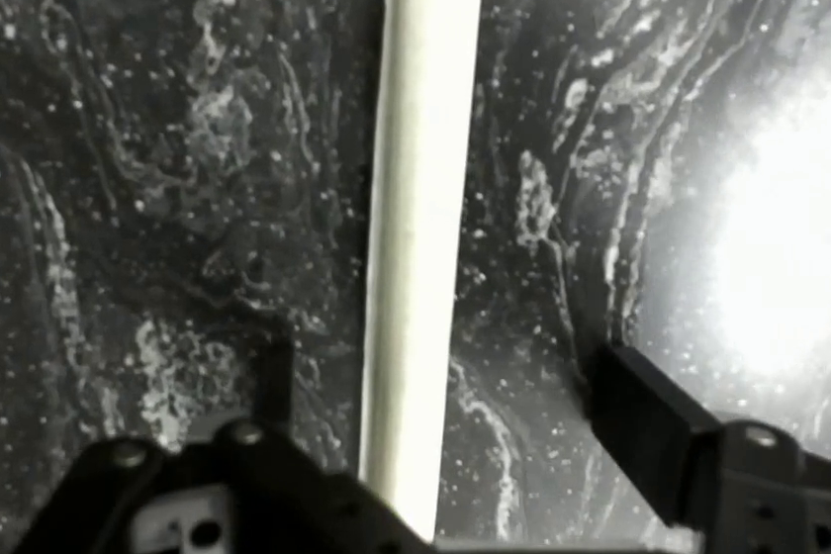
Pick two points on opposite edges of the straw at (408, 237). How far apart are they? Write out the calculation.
Actual size ~ 1.8 cm
Opposite edges: (368, 234), (458, 242)
Size in the image = sqrt((458 - 368)**2 + (242 - 234)**2) = 90 px
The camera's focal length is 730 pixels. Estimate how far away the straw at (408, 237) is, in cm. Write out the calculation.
Distance = focal length * actual size / size in the image = 730 * 1.8 / 90 = 14.6 cm
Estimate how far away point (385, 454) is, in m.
0.165
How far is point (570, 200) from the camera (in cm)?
15.1
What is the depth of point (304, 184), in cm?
15.2
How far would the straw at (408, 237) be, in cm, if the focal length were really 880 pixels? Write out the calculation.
Distance = focal length * actual size / size in the image = 880 * 1.8 / 90 = 17.6 cm
